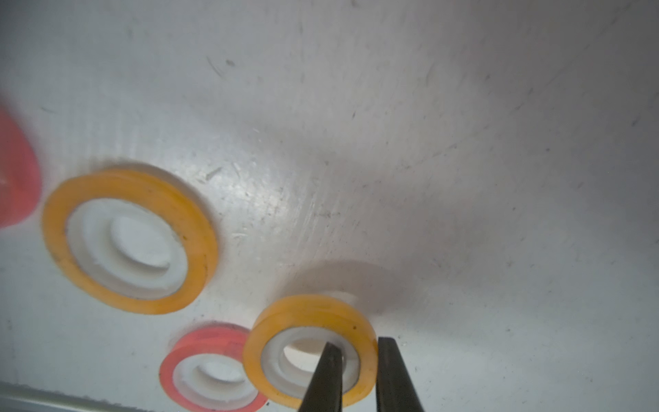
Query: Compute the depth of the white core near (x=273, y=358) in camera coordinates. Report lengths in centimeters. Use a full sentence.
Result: Measured from the camera, the white core near (x=273, y=358) is 8.7 cm away.
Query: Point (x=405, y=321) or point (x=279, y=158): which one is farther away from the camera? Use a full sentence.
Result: Comparing point (x=405, y=321) with point (x=279, y=158), the object at greater depth is point (x=405, y=321).
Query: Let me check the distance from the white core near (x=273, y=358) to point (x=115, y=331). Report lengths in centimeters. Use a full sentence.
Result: distance from the white core near (x=273, y=358) to point (x=115, y=331) is roughly 7.7 cm
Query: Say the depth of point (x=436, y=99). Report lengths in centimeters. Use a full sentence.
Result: From the lens, point (x=436, y=99) is about 7.5 cm away.
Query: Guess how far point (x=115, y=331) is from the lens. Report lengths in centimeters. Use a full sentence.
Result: The distance from the camera to point (x=115, y=331) comes out to 10.3 cm.
